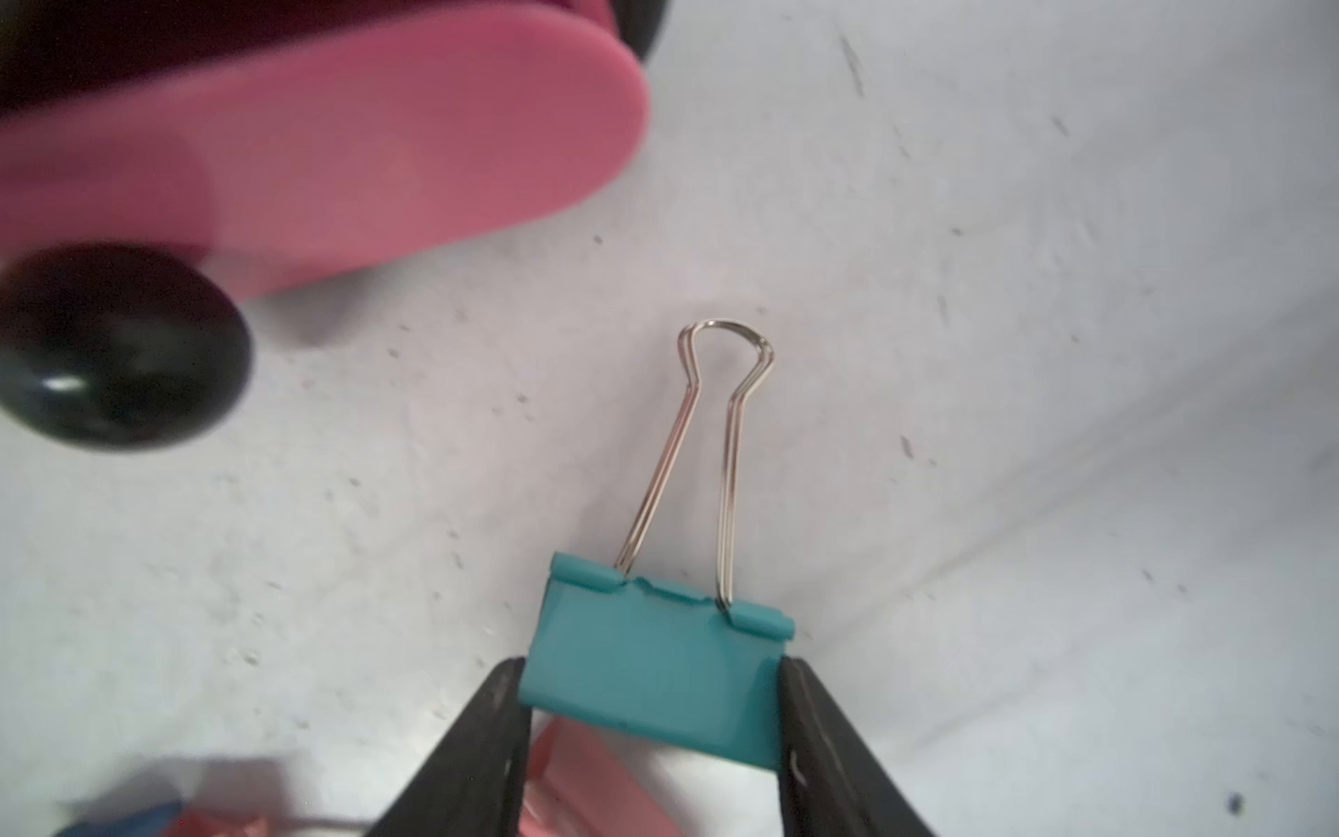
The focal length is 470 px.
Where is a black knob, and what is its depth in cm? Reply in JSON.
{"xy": [123, 335], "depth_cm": 6.4}
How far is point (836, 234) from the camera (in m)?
0.11
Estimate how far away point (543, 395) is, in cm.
10.5
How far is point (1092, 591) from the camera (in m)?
0.11
